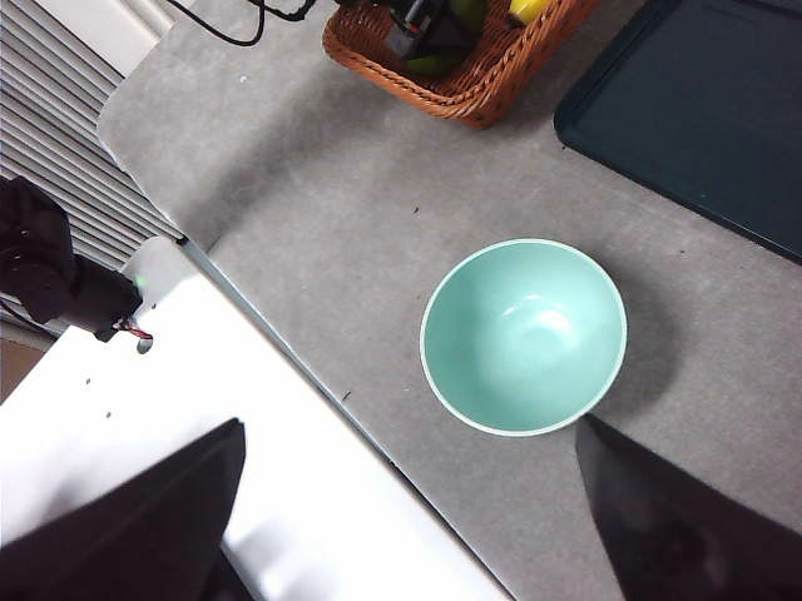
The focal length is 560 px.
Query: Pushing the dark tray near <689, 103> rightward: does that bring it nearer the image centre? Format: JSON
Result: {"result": "no"}
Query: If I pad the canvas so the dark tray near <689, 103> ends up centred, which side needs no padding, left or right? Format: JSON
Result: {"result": "left"}
